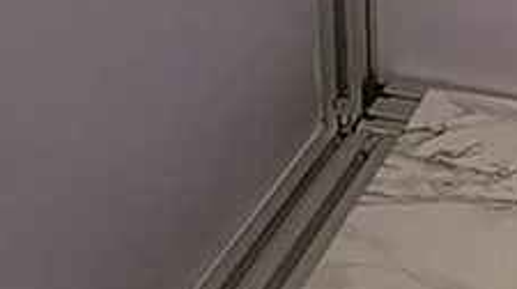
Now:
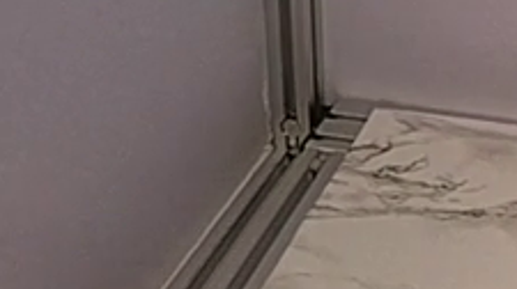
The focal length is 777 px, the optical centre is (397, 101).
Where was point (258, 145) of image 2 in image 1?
[309, 123]
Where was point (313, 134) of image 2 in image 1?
[366, 113]
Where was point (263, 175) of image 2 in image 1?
[313, 155]
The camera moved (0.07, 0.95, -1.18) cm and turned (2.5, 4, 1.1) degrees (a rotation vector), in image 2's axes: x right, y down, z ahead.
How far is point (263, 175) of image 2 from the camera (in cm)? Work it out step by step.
Same point in image 1: (313, 155)
Lens distortion: small
Without the rotation = (313, 155) rotated by (-2.5, -4, -1.1) degrees = (259, 192)
Disparity in y = 192 - 175 = 17 px
Pixels from centre = 192 - 101 = 91 px
Depth = (focal length * move down - pixels from centre * move ahead) / disparity = (777 * 0.95 - 91 * (-1.18)) / 17 = (738.15 - (-107.38)) / 17 = 845.53 / 17 = 49.7 cm
